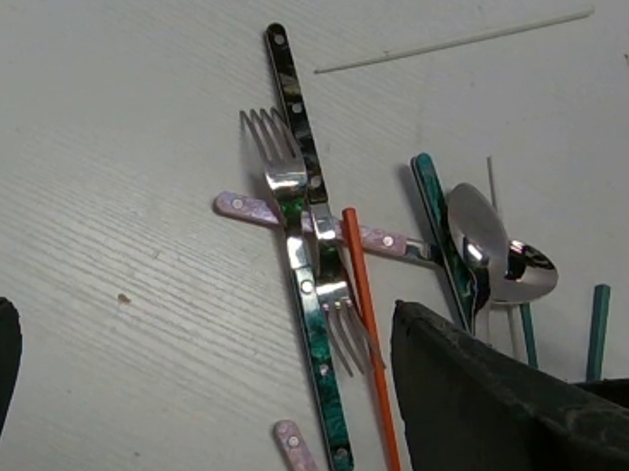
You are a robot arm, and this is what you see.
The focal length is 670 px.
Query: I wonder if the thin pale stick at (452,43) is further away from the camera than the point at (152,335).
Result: Yes.
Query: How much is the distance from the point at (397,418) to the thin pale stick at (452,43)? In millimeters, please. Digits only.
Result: 247
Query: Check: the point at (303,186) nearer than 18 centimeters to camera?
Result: No.
